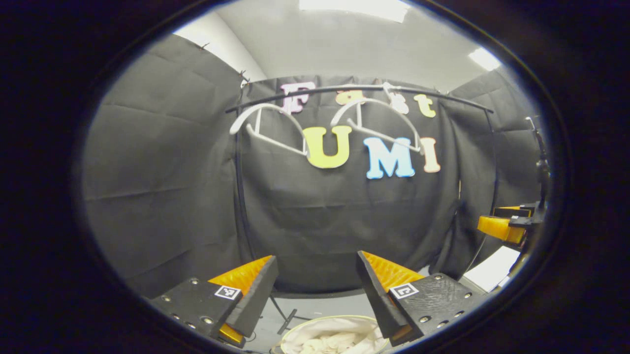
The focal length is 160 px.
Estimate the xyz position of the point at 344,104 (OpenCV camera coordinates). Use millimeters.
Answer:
(206, -572, 934)

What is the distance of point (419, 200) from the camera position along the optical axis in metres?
0.872

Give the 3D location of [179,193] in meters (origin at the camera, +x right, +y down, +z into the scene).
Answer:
(-0.655, 0.080, 0.553)

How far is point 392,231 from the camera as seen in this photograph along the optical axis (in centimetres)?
88.7

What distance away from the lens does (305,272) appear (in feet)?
2.994

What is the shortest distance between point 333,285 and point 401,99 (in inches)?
64.22

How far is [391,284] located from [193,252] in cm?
91.4

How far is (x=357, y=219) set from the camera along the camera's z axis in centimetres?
89.7

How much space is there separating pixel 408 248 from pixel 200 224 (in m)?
1.343

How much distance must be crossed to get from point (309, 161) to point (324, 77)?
0.782 metres

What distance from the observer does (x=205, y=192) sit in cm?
72.2

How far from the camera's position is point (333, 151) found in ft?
3.028

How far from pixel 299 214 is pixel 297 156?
387 millimetres

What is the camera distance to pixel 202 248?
0.619 metres

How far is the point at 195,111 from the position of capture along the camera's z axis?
0.640 m

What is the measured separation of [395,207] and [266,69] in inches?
113.96

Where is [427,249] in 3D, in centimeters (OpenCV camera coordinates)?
(89.5, 62.6, 87.6)

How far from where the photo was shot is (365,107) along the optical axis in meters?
0.920
